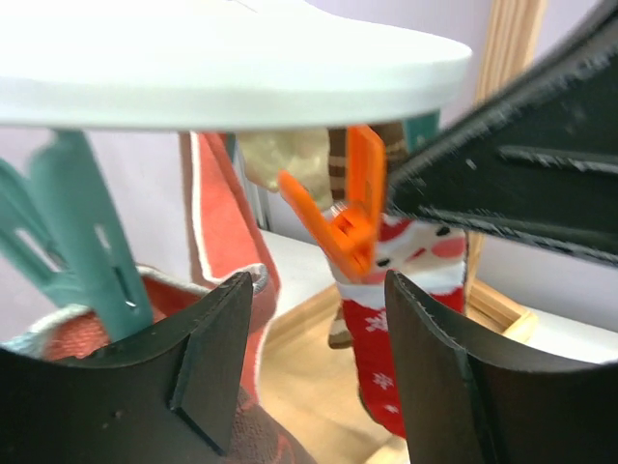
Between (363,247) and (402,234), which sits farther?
(402,234)

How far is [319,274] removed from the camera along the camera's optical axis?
2.222 ft

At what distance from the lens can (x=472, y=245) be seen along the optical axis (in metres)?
0.509

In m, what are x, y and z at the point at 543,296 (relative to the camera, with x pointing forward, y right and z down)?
(0.578, 0.355, 0.098)

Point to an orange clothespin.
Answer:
(352, 220)

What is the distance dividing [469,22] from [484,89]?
8.1 cm

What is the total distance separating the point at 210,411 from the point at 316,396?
17.08 inches

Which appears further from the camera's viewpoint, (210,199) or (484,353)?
(210,199)

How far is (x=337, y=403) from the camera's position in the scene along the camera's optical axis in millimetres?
485

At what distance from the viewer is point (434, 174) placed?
10.9cm

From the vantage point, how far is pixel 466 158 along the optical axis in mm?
104

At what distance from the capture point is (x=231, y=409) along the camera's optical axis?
0.380 feet

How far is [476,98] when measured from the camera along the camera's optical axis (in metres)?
0.427

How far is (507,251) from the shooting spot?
575 mm

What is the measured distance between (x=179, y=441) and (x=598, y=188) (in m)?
0.117

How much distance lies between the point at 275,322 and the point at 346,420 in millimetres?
164

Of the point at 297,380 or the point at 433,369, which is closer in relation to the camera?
the point at 433,369

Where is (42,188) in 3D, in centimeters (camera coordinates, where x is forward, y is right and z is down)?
(8.2, -6.0, -1.0)
